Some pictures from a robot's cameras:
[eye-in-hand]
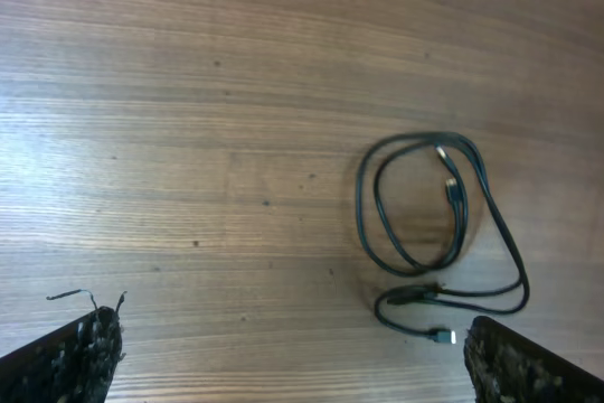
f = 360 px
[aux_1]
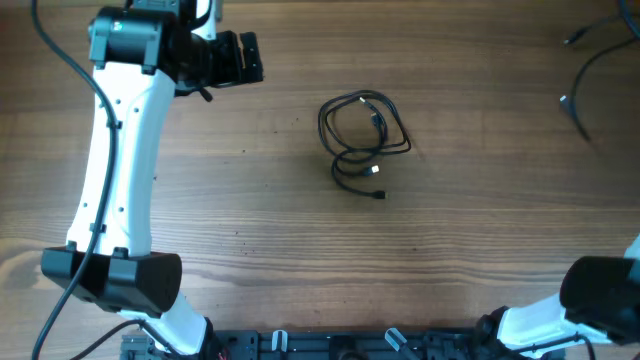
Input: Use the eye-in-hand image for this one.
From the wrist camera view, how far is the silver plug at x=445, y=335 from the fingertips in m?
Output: 0.387 meters
